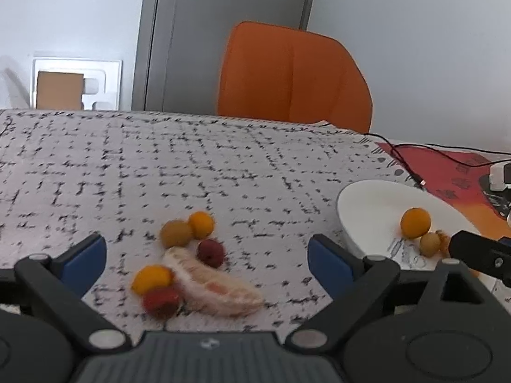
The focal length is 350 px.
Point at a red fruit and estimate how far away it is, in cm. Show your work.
Position in the image: (210, 251)
Endpoints: (197, 248), (224, 257)
Size in the image = sqrt((224 - 197)^2 + (257 - 248)^2) = 28 px
Actual size ≈ 2.3 cm
Distance = focal length * actual size / size in the image = 350 * 2.3 / 28 = 28.7 cm
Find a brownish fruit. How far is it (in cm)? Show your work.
Position in the image: (174, 232)
Endpoints: (159, 236), (192, 231)
Size in the image = sqrt((192 - 159)^2 + (236 - 231)^2) = 33 px
Actual size ≈ 2.8 cm
Distance = focal length * actual size / size in the image = 350 * 2.8 / 33 = 29.7 cm
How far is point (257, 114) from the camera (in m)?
0.82
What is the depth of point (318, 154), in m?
0.51
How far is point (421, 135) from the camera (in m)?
1.02
